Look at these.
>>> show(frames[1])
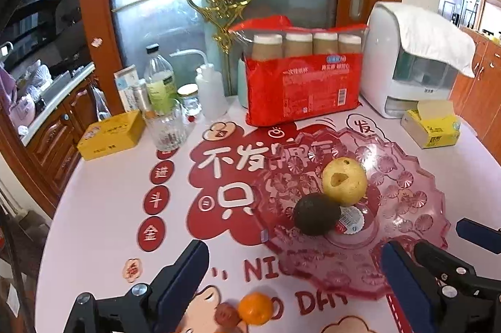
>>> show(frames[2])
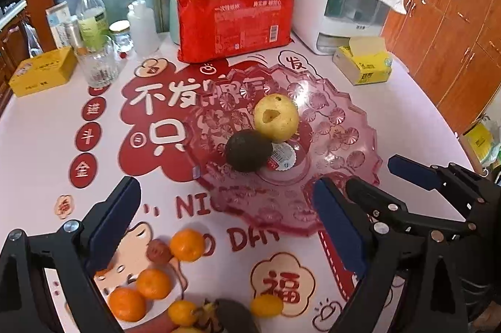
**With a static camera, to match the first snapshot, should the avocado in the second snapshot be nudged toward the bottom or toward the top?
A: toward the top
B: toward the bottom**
B

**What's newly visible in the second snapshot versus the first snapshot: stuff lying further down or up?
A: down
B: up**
A

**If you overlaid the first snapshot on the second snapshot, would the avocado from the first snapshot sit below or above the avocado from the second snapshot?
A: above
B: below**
B

